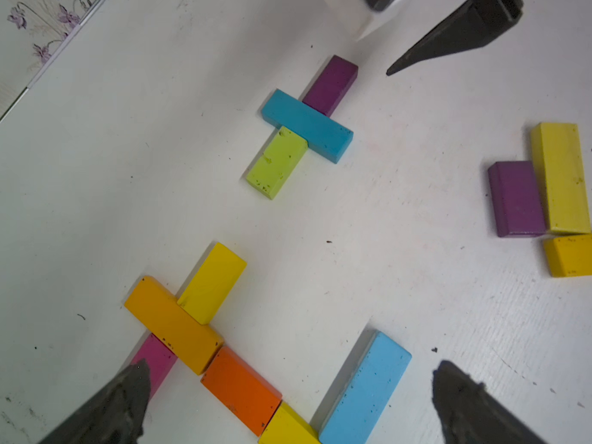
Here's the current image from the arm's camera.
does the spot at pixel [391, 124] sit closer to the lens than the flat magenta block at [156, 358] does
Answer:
No
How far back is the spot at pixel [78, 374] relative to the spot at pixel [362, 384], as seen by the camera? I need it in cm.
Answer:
4 cm
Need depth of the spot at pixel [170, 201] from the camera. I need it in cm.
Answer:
29 cm
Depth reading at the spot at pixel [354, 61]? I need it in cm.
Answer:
30 cm
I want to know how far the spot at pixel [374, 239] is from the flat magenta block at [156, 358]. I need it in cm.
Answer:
21 cm
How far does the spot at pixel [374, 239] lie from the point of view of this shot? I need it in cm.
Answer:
26 cm
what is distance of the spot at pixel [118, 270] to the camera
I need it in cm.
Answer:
28 cm
